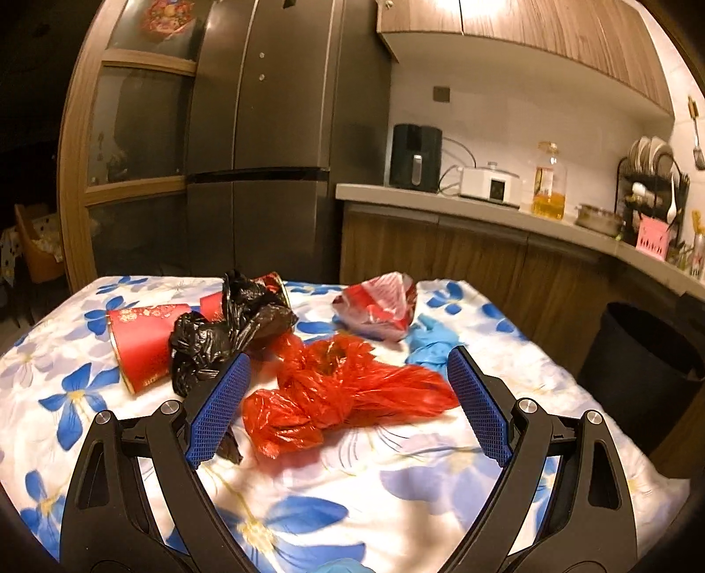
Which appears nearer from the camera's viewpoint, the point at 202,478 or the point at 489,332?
the point at 202,478

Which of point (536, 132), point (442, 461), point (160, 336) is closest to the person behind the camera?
point (442, 461)

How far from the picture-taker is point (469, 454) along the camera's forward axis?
146 mm

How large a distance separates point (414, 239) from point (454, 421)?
71.0cm

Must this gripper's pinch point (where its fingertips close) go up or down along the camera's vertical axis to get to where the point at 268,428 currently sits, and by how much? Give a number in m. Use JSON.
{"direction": "down", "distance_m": 0.046}

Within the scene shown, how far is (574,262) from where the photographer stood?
630 mm

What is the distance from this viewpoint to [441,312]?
405 mm

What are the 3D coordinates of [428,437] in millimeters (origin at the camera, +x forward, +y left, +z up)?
(164, -57, -112)

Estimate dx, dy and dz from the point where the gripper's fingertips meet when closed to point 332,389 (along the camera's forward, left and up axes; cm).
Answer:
(2.0, 1.0, -3.0)

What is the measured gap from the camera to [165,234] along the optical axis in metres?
1.050

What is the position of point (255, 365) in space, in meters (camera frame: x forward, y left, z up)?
(0.222, 0.084, -0.076)

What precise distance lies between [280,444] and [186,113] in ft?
4.753

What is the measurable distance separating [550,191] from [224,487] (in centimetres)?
127.1

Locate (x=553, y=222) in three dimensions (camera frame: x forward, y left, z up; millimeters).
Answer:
(617, -608, 173)

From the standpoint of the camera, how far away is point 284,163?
30.34 inches

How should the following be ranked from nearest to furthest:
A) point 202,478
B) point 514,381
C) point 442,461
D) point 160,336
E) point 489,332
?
point 202,478, point 442,461, point 160,336, point 514,381, point 489,332

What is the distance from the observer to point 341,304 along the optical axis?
0.291 meters

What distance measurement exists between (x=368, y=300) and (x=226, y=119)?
0.948 metres

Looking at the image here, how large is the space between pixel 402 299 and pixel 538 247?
665 mm

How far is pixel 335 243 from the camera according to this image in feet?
3.063

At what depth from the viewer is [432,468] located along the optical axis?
0.139 metres

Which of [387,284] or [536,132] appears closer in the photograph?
[387,284]

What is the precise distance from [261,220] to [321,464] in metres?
0.846

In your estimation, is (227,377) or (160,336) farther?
(160,336)

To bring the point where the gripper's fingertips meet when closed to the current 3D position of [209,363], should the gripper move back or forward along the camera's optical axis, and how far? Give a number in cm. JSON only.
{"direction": "forward", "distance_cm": 1.9}

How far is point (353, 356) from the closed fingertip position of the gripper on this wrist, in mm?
41

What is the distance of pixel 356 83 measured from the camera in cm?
80.5
